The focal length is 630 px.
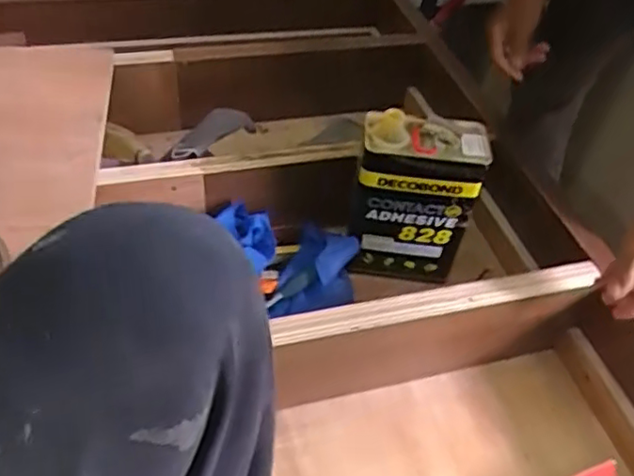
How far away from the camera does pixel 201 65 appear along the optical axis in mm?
998

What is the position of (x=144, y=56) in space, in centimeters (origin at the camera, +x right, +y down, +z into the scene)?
(-27.6, -28.9, 99.8)

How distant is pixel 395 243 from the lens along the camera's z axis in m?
0.876

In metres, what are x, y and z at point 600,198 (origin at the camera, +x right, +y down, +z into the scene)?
(0.599, -0.084, 1.321)

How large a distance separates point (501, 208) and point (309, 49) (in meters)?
0.398

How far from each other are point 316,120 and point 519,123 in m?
0.362

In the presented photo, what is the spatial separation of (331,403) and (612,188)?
32.97 inches

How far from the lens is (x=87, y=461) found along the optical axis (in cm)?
27.6

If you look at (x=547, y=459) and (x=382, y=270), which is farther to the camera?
(x=382, y=270)

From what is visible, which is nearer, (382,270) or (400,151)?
(400,151)

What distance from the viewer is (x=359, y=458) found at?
750mm

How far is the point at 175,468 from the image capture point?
0.999ft

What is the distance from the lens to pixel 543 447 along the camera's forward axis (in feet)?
2.490

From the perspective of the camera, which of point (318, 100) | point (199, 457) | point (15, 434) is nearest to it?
point (15, 434)

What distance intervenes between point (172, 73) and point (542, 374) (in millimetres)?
728

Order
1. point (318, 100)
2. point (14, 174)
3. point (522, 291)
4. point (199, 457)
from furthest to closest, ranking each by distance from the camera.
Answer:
point (318, 100), point (14, 174), point (522, 291), point (199, 457)

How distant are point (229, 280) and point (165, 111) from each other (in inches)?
33.02

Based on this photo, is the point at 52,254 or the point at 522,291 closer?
the point at 52,254

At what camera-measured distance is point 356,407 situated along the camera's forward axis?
2.625ft

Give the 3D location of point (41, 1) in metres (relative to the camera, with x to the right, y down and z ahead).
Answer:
(-0.461, -0.397, 1.049)

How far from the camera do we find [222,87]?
1093 millimetres

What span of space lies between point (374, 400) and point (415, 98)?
1.830 ft

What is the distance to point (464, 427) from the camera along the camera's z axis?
0.779 metres
